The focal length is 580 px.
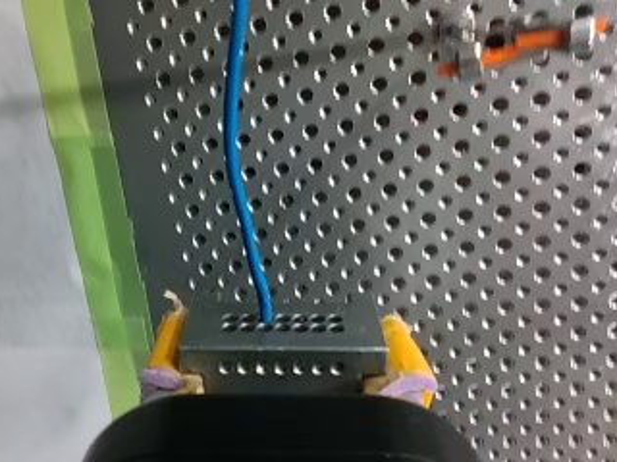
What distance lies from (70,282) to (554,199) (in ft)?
1.01

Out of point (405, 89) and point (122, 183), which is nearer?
point (405, 89)

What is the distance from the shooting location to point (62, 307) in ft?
1.31

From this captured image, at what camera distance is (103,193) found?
14.23 inches

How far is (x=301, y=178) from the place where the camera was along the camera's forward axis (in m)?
0.34

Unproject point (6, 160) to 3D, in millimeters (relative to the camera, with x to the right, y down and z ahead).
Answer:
(-194, -45, 367)

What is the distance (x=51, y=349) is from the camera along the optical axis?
16.30 inches

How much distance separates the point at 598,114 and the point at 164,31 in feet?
0.77

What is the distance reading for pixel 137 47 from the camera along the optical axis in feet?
1.07

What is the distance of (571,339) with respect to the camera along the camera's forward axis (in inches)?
13.94

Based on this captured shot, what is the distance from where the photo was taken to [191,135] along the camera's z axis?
1.115ft

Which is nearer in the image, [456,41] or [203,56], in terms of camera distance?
[456,41]

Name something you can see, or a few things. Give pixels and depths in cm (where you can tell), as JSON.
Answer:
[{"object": "orange-sleeved fitting", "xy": [519, 45], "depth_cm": 30.1}, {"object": "blue cable", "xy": [234, 145]}, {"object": "dark connector block", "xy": [280, 349]}]

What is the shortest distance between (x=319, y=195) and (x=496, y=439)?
20.1 centimetres

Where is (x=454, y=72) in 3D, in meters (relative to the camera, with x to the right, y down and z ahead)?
(0.075, -0.083, 0.310)

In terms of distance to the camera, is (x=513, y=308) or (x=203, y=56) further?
(x=513, y=308)

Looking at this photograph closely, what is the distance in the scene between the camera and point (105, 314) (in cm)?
39.3

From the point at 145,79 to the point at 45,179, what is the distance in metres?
0.10
